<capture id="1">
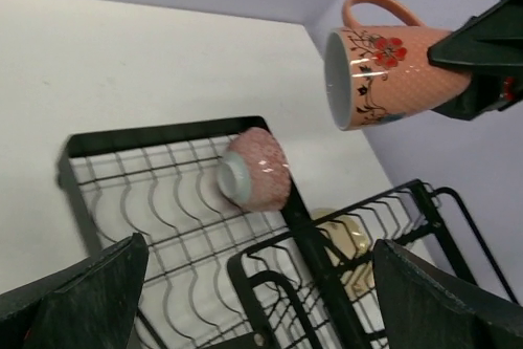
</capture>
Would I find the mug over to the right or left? Right
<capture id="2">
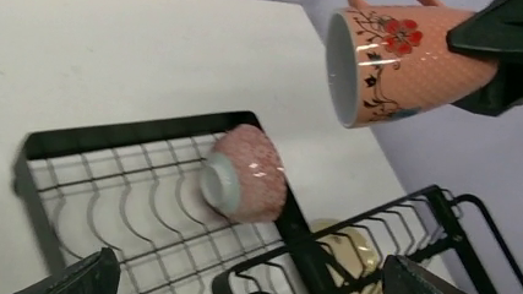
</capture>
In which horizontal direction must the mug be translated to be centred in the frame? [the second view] Left
